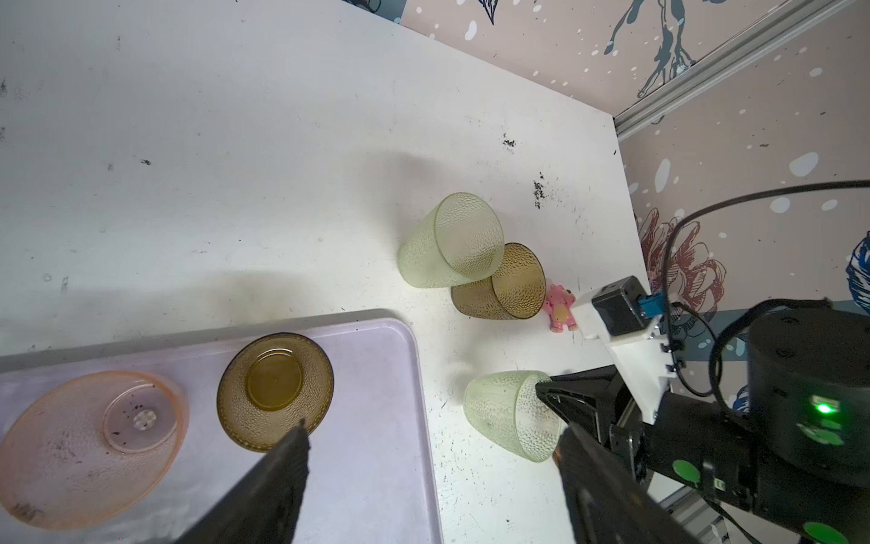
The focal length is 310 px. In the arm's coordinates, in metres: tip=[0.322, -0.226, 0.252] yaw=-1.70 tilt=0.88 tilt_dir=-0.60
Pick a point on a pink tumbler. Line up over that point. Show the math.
Pink tumbler: pixel (70, 448)
Going straight down, the gripper lands at: (325, 395)
Error right in the picture ~ -0.146 m
Error up in the picture ~ -0.026 m
Picture right, in the arm's axes = (cos(yaw), sin(yaw)) = (cos(-1.70), sin(-1.70)) = (-0.129, -0.992)
Picture up, in the arm's axes = (-sin(yaw), cos(yaw)) = (0.992, -0.129)
Move = error right * picture right + error up * picture up = -0.146 * (-0.129, -0.992) + (-0.026) * (0.992, -0.129) = (-0.007, 0.148) m
Goal = tip + move = (0.322, -0.226) + (-0.007, 0.148) = (0.315, -0.078) m
Distance to move = sqrt((-0.007)**2 + 0.148**2) = 0.148 m
Lined up before moving (within 0.02 m)? 0.148 >= 0.02, so no
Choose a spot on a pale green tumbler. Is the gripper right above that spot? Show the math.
Pale green tumbler: pixel (499, 414)
Going straight down, the gripper lands at: (325, 395)
Error right in the picture ~ 0.154 m
Error up in the picture ~ -0.021 m
Picture right, in the arm's axes = (cos(yaw), sin(yaw)) = (cos(-1.70), sin(-1.70)) = (-0.129, -0.992)
Picture up, in the arm's axes = (-sin(yaw), cos(yaw)) = (0.992, -0.129)
Move = error right * picture right + error up * picture up = 0.154 * (-0.129, -0.992) + (-0.021) * (0.992, -0.129) = (-0.041, -0.150) m
Goal = tip + move = (0.322, -0.226) + (-0.041, -0.150) = (0.281, -0.376) m
Distance to move = sqrt((-0.041)**2 + (-0.150)**2) = 0.156 m
Lined up (within 0.02 m)? 0.156 >= 0.02, so no
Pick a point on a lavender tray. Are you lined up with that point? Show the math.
Lavender tray: pixel (376, 424)
Going straight down, the gripper lands at: (325, 395)
Error right in the picture ~ 0.068 m
Error up in the picture ~ -0.035 m
Picture right, in the arm's axes = (cos(yaw), sin(yaw)) = (cos(-1.70), sin(-1.70)) = (-0.129, -0.992)
Picture up, in the arm's axes = (-sin(yaw), cos(yaw)) = (0.992, -0.129)
Move = error right * picture right + error up * picture up = 0.068 * (-0.129, -0.992) + (-0.035) * (0.992, -0.129) = (-0.043, -0.063) m
Goal = tip + move = (0.322, -0.226) + (-0.043, -0.063) = (0.279, -0.289) m
Distance to move = sqrt((-0.043)**2 + (-0.063)**2) = 0.076 m
Lined up (within 0.02 m)? 0.076 >= 0.02, so no
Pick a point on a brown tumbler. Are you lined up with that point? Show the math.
Brown tumbler: pixel (520, 283)
Going straight down, the gripper lands at: (325, 395)
Error right in the picture ~ 0.216 m
Error up in the picture ~ 0.106 m
Picture right, in the arm's axes = (cos(yaw), sin(yaw)) = (cos(-1.70), sin(-1.70)) = (-0.129, -0.992)
Picture up, in the arm's axes = (-sin(yaw), cos(yaw)) = (0.992, -0.129)
Move = error right * picture right + error up * picture up = 0.216 * (-0.129, -0.992) + 0.106 * (0.992, -0.129) = (0.077, -0.228) m
Goal = tip + move = (0.322, -0.226) + (0.077, -0.228) = (0.399, -0.454) m
Distance to move = sqrt(0.077**2 + (-0.228)**2) = 0.241 m
Lined up (within 0.02 m)? 0.241 >= 0.02, so no
